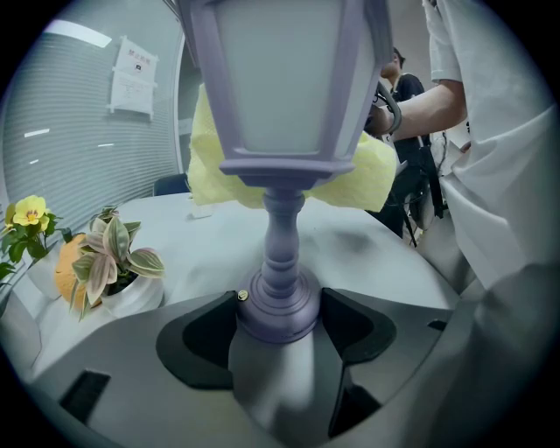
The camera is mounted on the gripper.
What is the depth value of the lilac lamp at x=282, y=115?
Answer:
3 centimetres
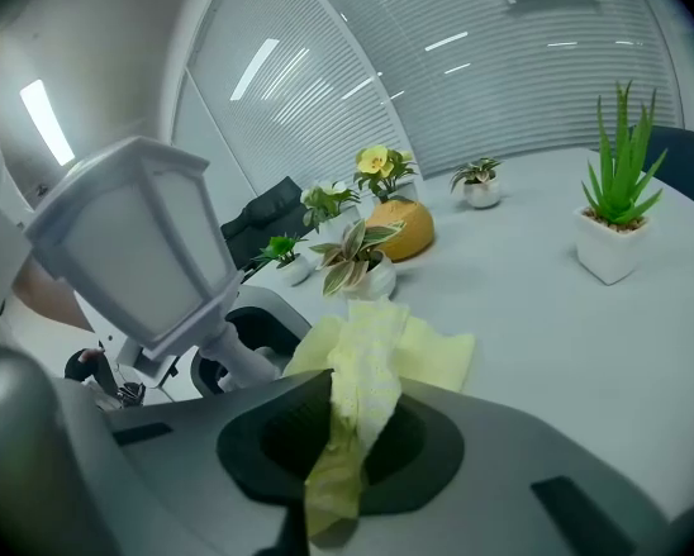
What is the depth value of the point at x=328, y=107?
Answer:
64 centimetres
